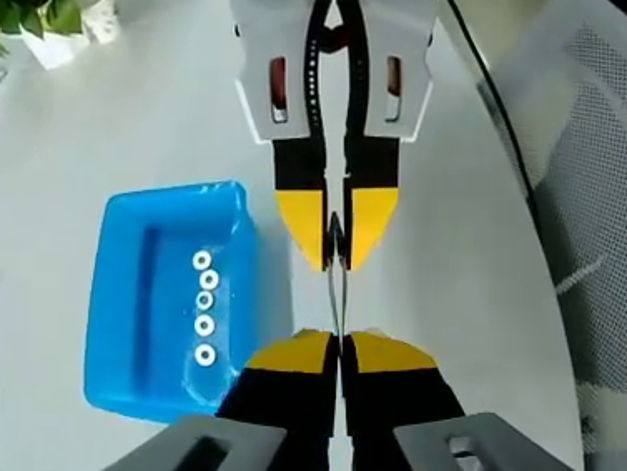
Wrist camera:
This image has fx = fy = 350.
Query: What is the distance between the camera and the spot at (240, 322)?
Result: 22 cm
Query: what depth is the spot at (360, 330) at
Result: 24 cm
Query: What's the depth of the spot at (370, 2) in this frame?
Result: 11 cm
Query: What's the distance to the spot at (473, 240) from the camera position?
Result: 26 cm
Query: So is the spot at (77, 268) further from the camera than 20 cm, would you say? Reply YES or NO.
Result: YES
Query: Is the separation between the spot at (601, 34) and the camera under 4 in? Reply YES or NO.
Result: NO
